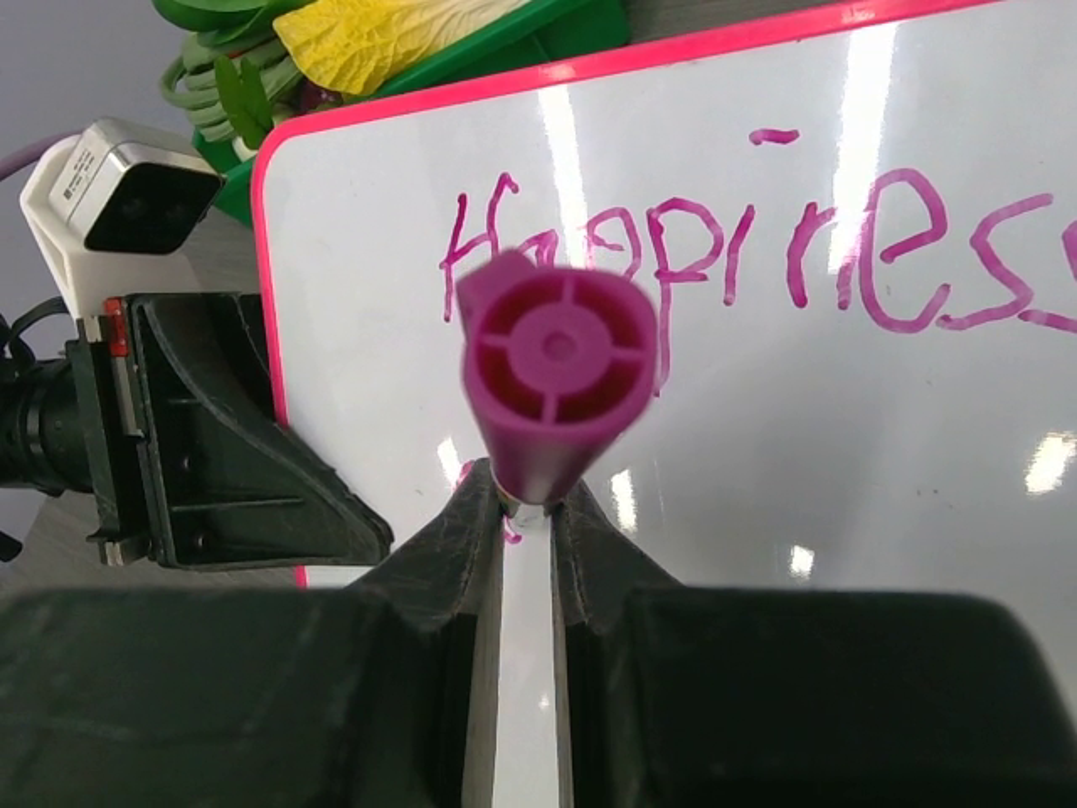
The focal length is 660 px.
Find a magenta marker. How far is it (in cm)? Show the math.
Position in the image: (562, 344)
Endpoints: (463, 383), (653, 369)
Apparent size = sqrt((653 - 463)**2 + (383 - 369)**2) = 191 px
Real size ~ 1.5 cm
Depth = focal length * real size / apparent size = 660 * 1.5 / 191 = 5.2 cm
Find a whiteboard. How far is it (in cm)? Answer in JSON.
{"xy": [859, 425], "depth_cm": 14.9}
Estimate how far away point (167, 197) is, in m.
0.243
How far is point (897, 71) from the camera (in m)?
0.132
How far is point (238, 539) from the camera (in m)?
0.247
